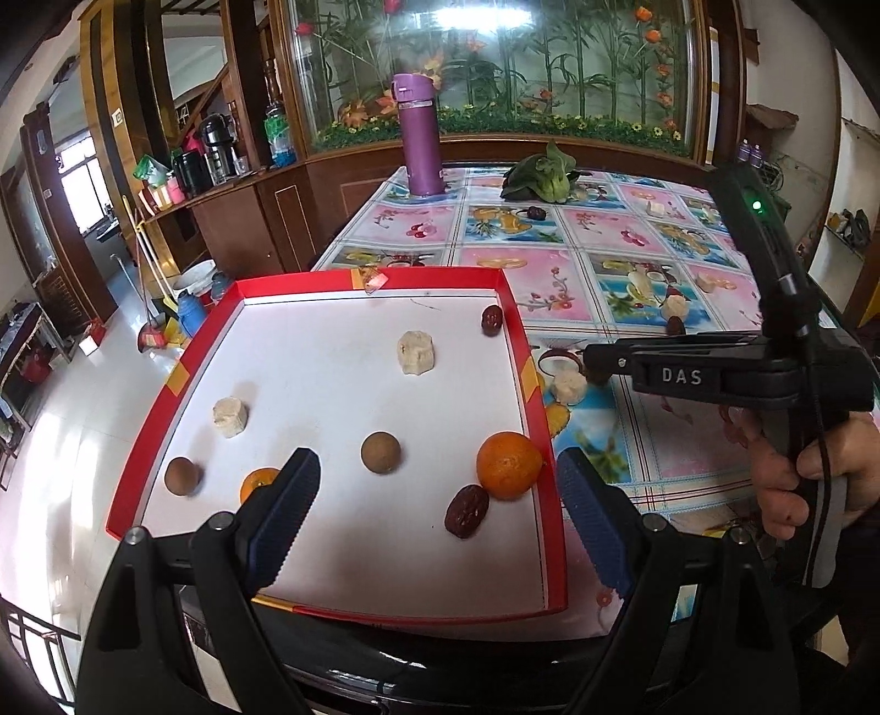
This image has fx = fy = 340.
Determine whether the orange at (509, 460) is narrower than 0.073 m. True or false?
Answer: true
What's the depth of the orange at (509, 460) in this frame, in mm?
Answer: 152 mm
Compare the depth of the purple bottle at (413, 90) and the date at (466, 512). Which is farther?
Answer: the purple bottle
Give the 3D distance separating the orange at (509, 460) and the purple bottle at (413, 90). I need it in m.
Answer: 0.534 m
